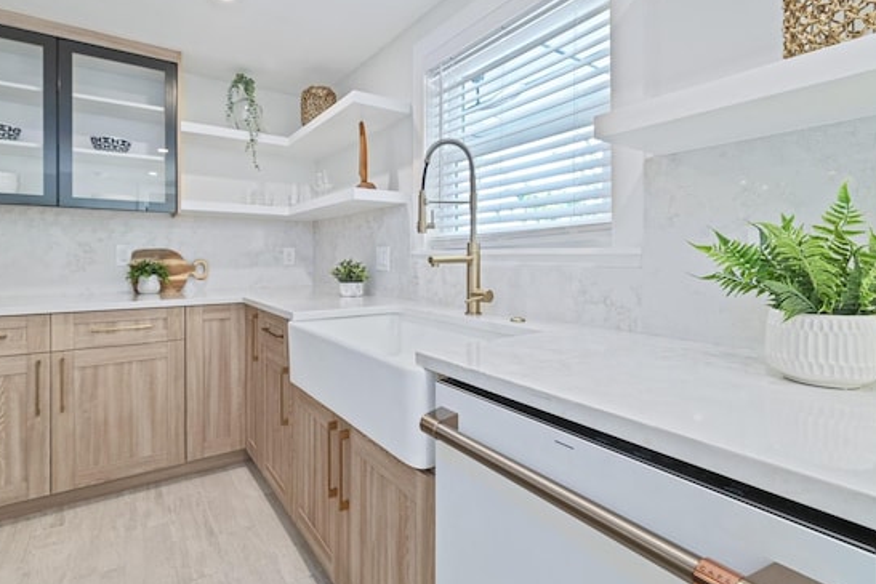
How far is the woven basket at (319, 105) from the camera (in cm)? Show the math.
Endpoints: (300, 120), (336, 94)
Actual size ≈ 26.6 cm
Size in pixels = sqrt((336 - 300)^2 + (120 - 94)^2) = 44 px
Focal length ≈ 460 px
Depth = focal length * actual size / size in pixels = 460 * 26.6 / 44 = 278.1 cm
